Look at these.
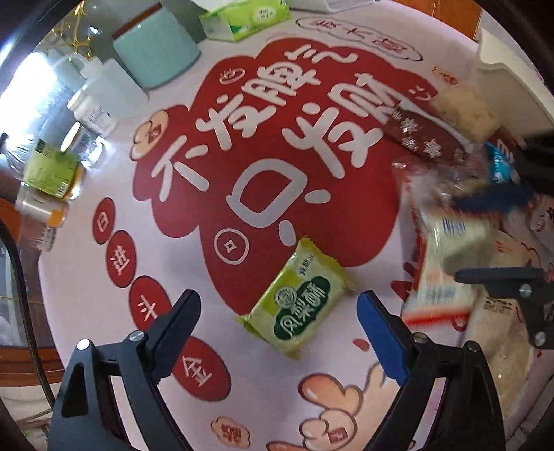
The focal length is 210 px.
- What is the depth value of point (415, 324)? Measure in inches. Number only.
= 4.5
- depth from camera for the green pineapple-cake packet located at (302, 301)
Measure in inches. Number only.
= 4.7
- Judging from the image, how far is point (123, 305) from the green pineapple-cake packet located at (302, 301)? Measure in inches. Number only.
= 6.9
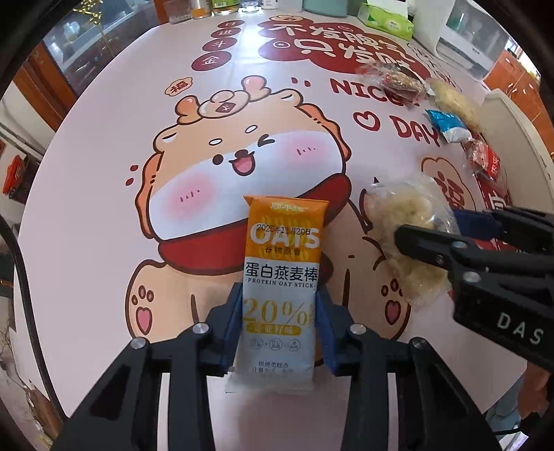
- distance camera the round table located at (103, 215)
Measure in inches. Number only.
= 5.6
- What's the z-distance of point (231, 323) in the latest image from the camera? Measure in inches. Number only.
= 3.4
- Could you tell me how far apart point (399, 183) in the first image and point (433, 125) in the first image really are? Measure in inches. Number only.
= 2.8
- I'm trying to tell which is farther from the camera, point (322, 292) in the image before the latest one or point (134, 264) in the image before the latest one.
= point (134, 264) in the image before the latest one
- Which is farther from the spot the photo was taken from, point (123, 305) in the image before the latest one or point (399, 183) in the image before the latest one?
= point (123, 305) in the image before the latest one
